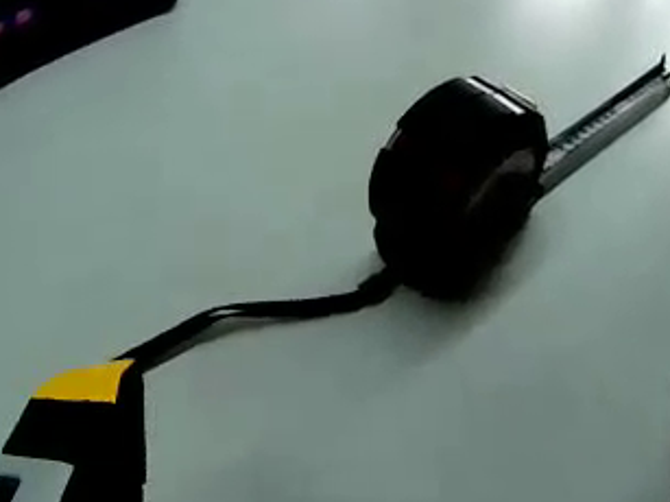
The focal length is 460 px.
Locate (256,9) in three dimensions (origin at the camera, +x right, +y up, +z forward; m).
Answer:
(-0.088, 0.235, 0.414)

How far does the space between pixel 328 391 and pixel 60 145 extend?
26.3 cm

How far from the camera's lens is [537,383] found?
0.180 metres

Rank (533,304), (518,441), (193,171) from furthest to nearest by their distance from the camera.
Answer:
(193,171) → (533,304) → (518,441)

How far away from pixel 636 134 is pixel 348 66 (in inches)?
9.03

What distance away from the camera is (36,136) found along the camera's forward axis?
304mm

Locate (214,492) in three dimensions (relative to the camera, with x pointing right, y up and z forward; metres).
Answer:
(-0.051, -0.097, 0.162)

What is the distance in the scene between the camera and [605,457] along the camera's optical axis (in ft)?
0.512

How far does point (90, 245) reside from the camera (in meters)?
0.239

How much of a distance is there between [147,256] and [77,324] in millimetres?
54

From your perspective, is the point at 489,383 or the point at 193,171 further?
the point at 193,171

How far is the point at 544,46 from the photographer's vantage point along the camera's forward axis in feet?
1.174

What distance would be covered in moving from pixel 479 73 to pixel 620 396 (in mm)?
264

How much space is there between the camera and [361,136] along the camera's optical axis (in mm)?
286

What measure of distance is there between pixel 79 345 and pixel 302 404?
0.374 ft

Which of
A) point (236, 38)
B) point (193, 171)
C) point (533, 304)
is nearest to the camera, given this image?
point (533, 304)

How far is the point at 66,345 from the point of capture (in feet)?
0.660

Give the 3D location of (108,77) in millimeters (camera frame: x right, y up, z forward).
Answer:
(-204, 137, 348)

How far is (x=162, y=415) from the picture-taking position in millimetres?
182

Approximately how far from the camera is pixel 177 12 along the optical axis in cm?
42.3

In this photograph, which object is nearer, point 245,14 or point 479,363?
point 479,363

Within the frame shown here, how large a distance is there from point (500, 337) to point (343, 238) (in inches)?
3.61

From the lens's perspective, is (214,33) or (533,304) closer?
(533,304)
